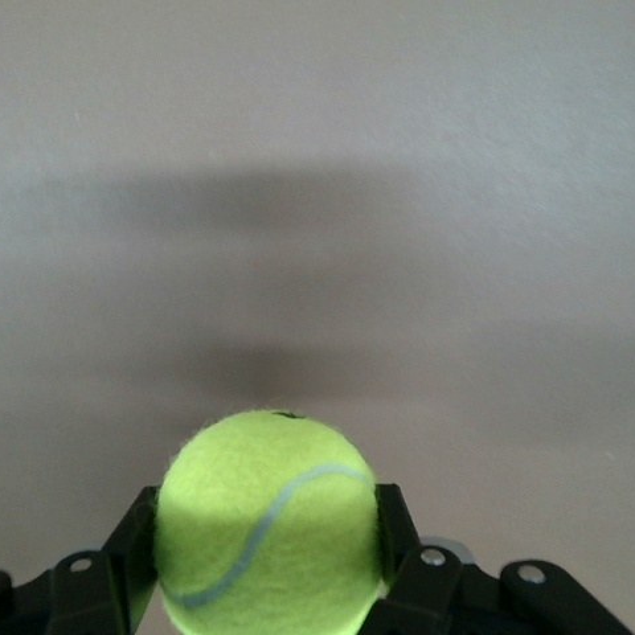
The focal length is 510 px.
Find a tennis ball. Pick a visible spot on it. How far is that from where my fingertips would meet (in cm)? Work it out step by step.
Where the fingertips would meet: at (271, 506), depth ≈ 16.4 cm
Tennis ball: at (267, 525), depth ≈ 11.9 cm
Ahead = object depth − fingertip depth = 11.9 − 16.4 = -4.5 cm
Right of the fingertips ≈ 0.2 cm
Down from the fingertips ≈ -1.2 cm
Distance = √(ahead² + right² + down²) = √((-4.5)² + 0.2² + (-1.2)²) = 4.7 cm
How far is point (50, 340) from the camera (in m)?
0.307
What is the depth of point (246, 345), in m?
0.289
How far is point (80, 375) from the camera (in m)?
0.310
